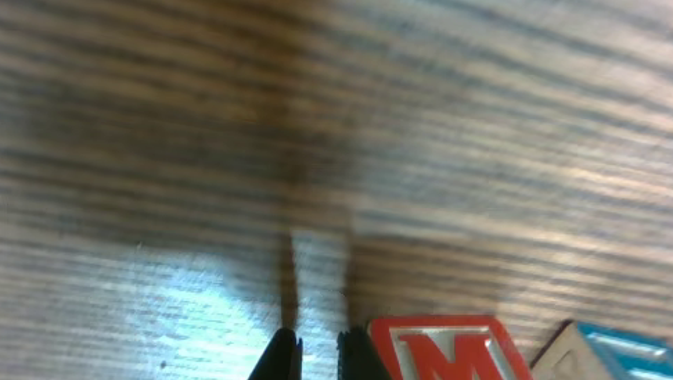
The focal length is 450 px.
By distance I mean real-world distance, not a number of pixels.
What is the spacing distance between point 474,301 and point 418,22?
0.06 meters

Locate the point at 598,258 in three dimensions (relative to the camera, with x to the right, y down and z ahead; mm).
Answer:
(56, 15, 99)

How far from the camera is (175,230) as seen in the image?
8.4 centimetres

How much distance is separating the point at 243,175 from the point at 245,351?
0.04m

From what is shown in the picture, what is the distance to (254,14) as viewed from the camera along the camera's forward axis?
0.223 feet

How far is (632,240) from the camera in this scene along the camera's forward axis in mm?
98

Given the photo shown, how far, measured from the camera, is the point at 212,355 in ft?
0.33

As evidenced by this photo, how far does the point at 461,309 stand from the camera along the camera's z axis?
102mm

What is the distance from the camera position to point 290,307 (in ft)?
0.31

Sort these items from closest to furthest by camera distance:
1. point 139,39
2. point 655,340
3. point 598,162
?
point 139,39
point 598,162
point 655,340

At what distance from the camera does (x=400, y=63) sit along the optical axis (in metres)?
0.07

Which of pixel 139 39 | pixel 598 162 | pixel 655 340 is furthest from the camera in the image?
pixel 655 340

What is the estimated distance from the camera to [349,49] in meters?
0.07

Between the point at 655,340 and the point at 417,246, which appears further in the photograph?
the point at 655,340

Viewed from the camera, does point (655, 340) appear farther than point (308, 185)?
Yes

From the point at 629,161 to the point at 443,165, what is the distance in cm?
3.6

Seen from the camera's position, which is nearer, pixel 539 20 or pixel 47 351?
pixel 539 20

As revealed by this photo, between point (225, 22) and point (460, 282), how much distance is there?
69mm

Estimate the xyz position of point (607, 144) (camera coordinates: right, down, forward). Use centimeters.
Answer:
(5.0, -0.8, 8.6)

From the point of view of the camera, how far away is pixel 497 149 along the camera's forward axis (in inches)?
3.29

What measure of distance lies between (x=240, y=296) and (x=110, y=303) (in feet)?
0.09

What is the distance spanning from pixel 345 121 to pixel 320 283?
3.5 centimetres

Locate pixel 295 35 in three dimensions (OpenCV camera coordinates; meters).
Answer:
(-0.006, -0.024, 0.070)
